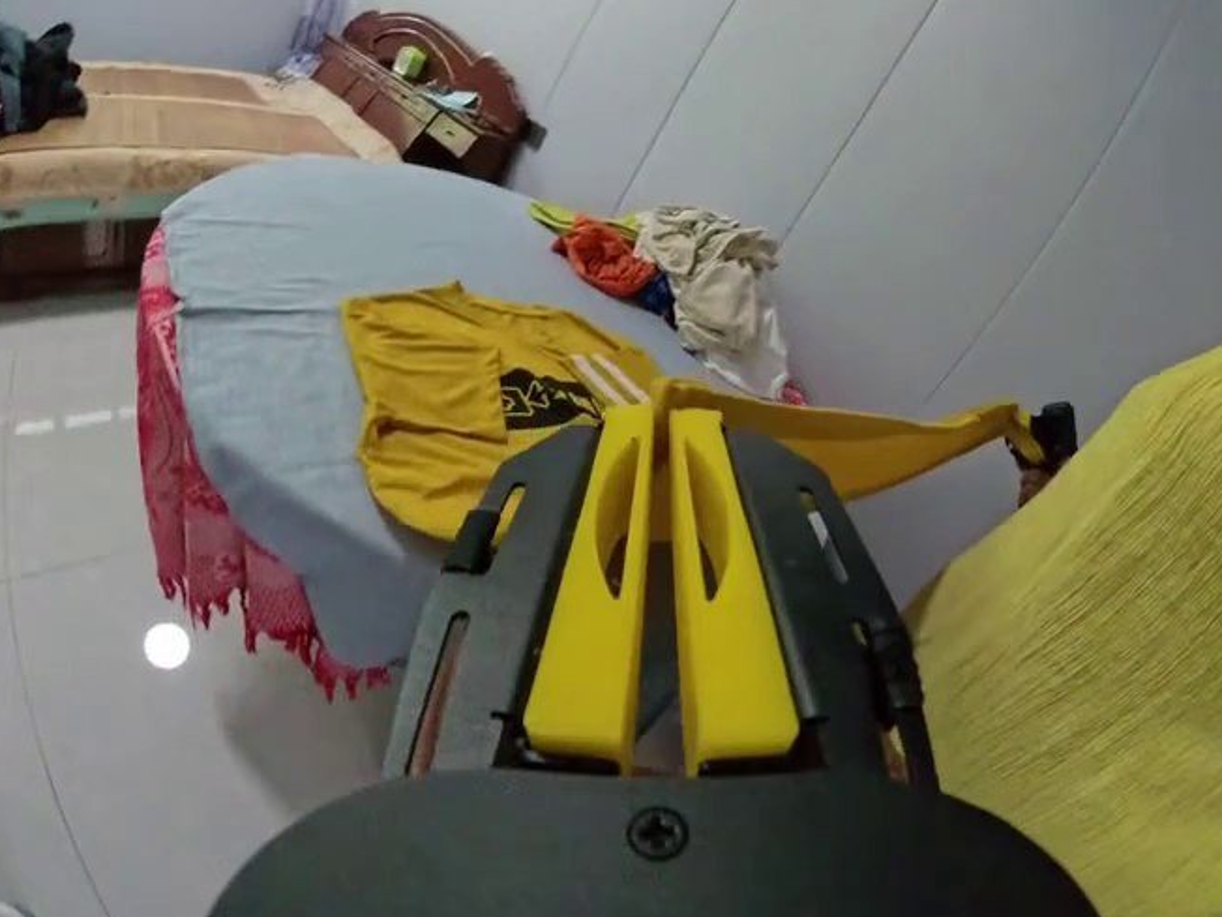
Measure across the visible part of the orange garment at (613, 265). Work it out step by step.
Actual span: about 25.3 cm
Edges: (572, 226), (640, 291)
Span in the image = sqrt((640 - 572)^2 + (291 - 226)^2) = 94 px
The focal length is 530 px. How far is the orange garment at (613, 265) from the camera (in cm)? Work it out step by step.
Depth = focal length * actual span / span in the image = 530 * 25.3 / 94 = 142.6 cm
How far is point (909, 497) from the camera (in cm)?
155.2
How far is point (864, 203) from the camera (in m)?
1.467
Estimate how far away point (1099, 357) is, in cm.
119.4
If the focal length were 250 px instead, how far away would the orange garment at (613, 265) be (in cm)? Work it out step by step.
Depth = focal length * actual span / span in the image = 250 * 25.3 / 94 = 67.3 cm
